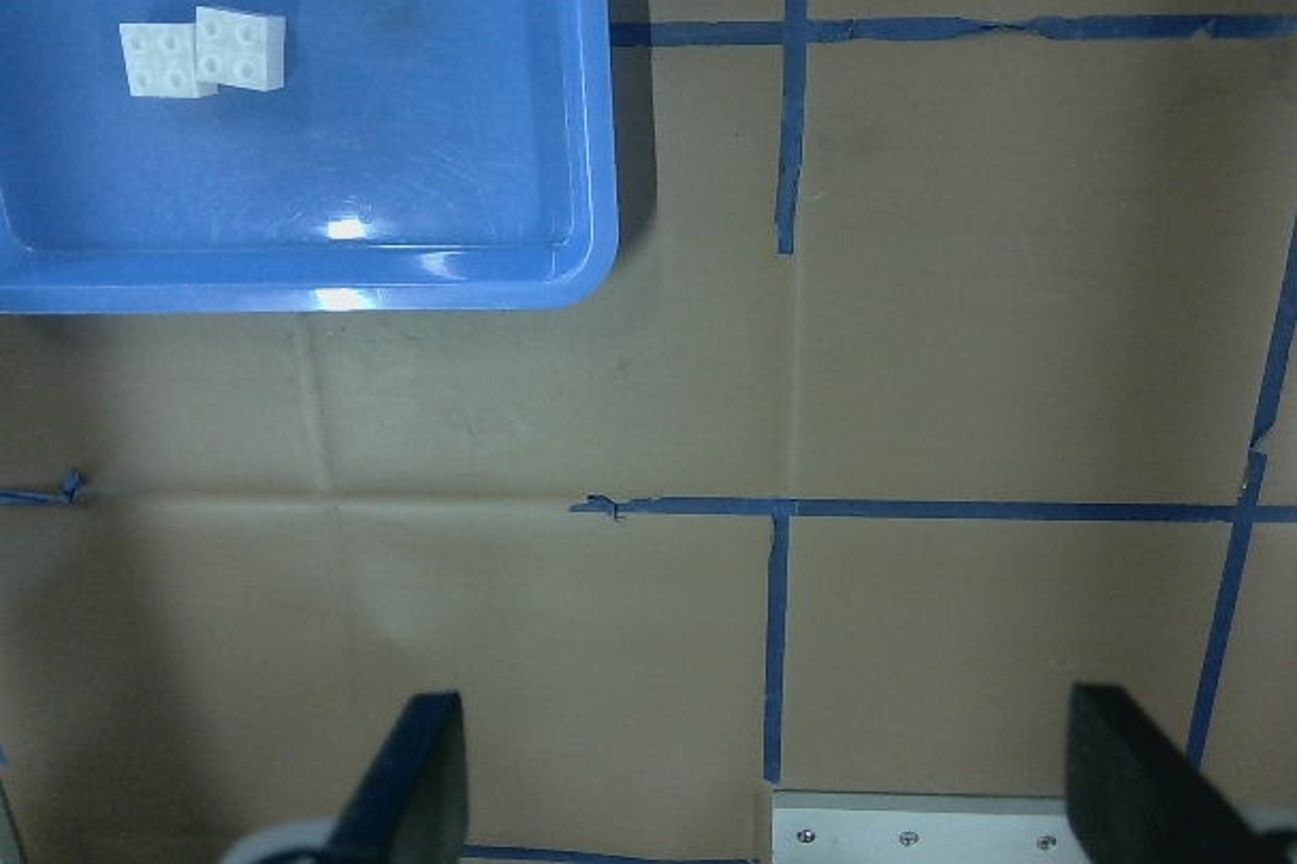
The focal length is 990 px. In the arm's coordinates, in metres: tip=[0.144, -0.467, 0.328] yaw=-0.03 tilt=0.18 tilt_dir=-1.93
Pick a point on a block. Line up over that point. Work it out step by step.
Block: pixel (239, 43)
Going straight down, the gripper lands at: (752, 275)
Error right in the image ≈ -0.227 m
Error up in the image ≈ 0.113 m
Image right, in the arm's axes = (cos(yaw), sin(yaw)) = (cos(-0.03), sin(-0.03)) = (1.000, -0.030)
Image up, in the arm's axes = (-sin(yaw), cos(yaw)) = (0.030, 1.000)
Move = error right × image right + error up × image up = -0.227 × (1.000, -0.030) + 0.113 × (0.030, 1.000) = (-0.224, 0.120) m
New position = tip + move = (0.144, -0.467) + (-0.224, 0.120) = (-0.080, -0.347) m
Distance to move = √((-0.224)² + 0.120²) = 0.254 m
Lined up to begin with (within 0.02 m)? 0.254 ≥ 0.02, so no
